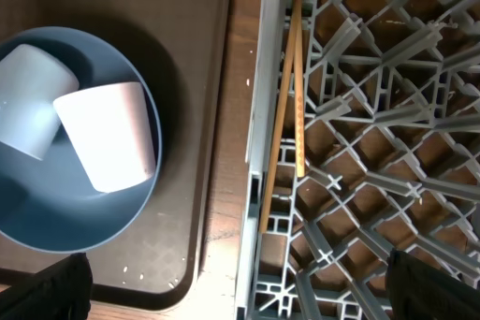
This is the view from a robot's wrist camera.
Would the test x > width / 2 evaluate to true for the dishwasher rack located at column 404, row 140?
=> yes
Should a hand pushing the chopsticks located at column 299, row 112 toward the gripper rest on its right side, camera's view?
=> yes
